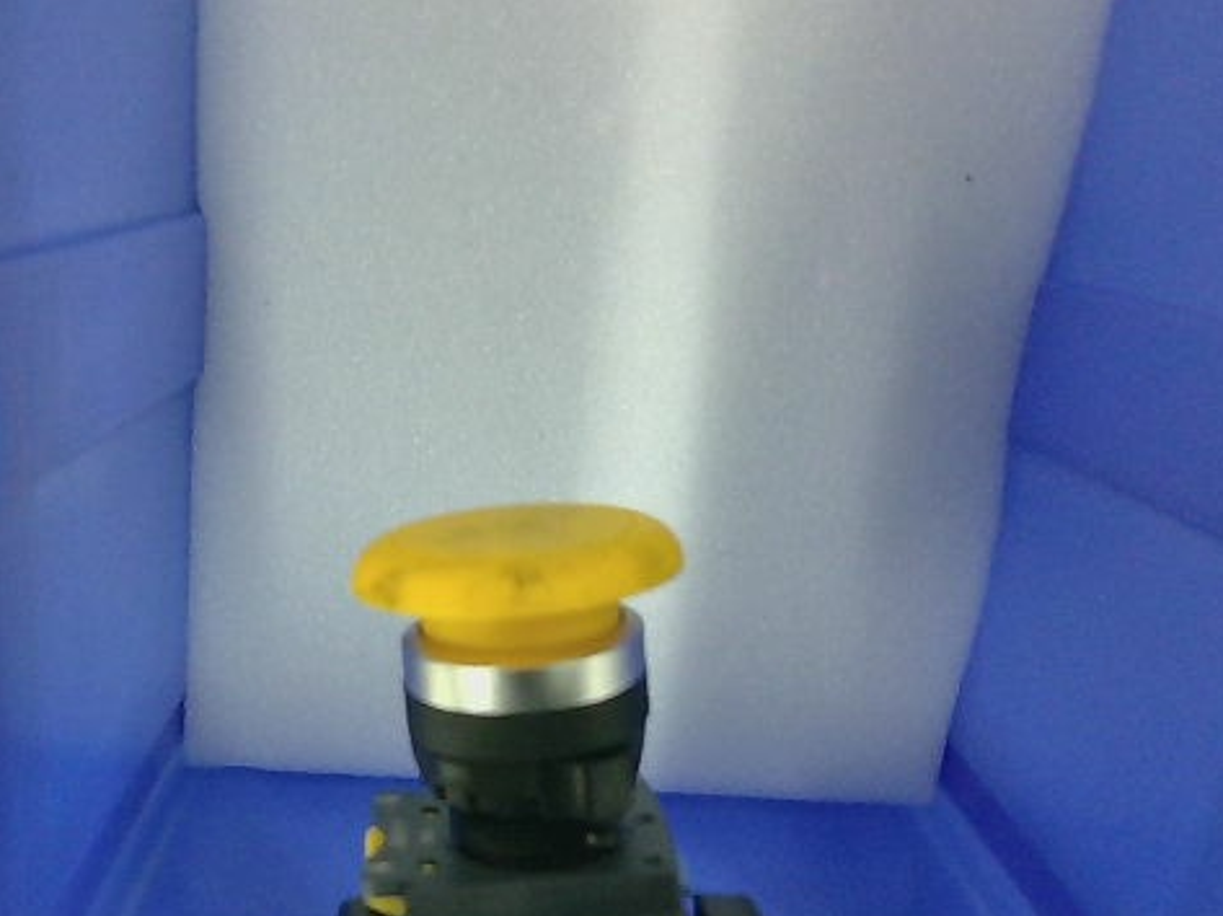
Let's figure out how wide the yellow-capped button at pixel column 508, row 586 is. That'd be about 0.037 meters.
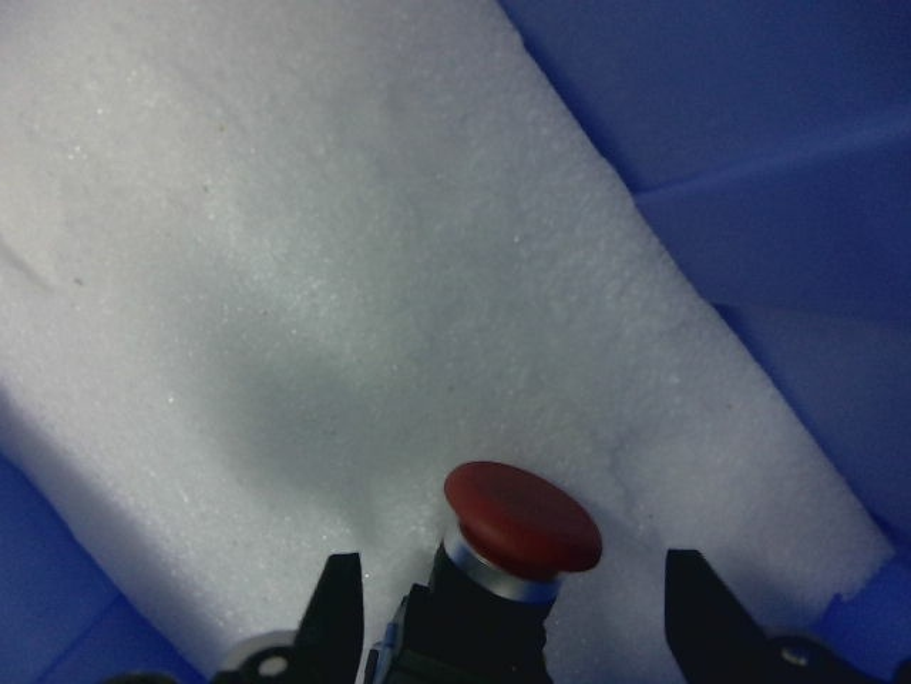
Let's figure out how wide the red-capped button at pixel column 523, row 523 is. That'd be about 0.038 meters.
